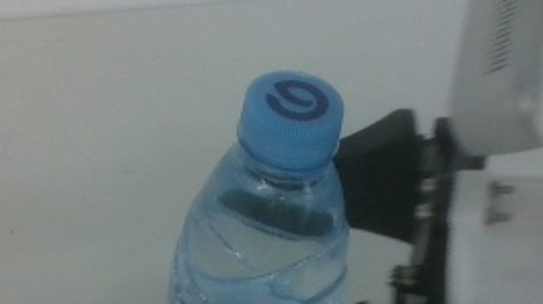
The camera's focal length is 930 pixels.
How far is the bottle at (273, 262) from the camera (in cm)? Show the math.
Physical span ≈ 5.8 cm
Edges: (176, 251), (343, 270)
Span in pixels = sqrt((343 - 176)^2 + (270 - 251)^2) = 168 px
Distance from the camera = focal length * physical span / span in pixels = 930 * 5.8 / 168 = 32.1 cm
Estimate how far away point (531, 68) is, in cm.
23.3
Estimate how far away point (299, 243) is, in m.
0.30
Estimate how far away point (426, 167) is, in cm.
32.2
